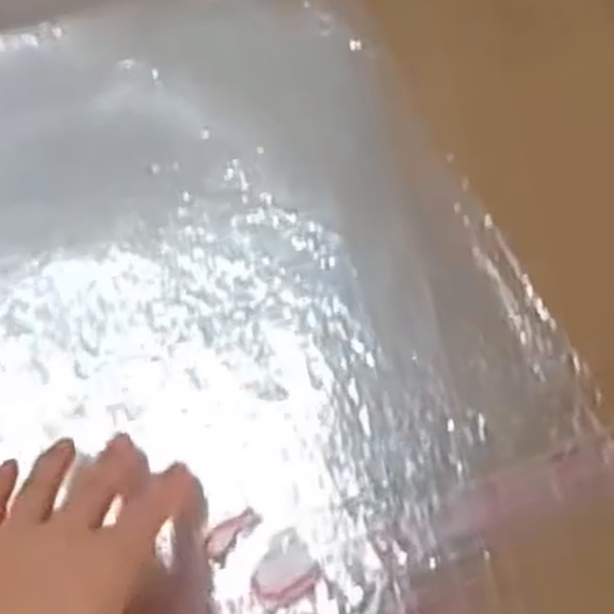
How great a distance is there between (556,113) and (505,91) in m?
0.031

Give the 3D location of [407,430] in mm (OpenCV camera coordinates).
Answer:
(46, 55, 452)

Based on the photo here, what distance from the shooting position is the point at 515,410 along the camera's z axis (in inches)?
17.90

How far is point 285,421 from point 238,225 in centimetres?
11.4

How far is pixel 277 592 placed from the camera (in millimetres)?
420

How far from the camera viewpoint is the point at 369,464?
1.461ft

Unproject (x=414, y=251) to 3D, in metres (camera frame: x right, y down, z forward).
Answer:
(0.055, -0.029, 0.501)

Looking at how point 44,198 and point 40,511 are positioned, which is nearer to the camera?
point 40,511

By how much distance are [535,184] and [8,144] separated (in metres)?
0.294

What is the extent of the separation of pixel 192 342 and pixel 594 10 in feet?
0.998

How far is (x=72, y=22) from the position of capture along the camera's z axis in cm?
61.2

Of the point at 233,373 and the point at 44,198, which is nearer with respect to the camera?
the point at 233,373

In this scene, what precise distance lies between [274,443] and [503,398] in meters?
0.107

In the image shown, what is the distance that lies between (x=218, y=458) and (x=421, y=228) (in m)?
0.156

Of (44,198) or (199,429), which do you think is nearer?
(199,429)

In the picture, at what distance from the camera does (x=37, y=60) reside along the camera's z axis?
58.5 centimetres

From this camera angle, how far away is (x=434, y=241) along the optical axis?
19.77 inches

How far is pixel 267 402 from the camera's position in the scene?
0.466 metres

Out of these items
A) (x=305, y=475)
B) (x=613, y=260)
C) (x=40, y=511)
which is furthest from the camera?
(x=613, y=260)

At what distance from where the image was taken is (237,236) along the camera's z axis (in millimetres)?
514

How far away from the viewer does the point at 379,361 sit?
0.471m

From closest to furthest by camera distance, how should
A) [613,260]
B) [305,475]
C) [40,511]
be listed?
[40,511]
[305,475]
[613,260]

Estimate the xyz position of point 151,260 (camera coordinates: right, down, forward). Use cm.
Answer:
(-8.0, -2.5, 51.2)
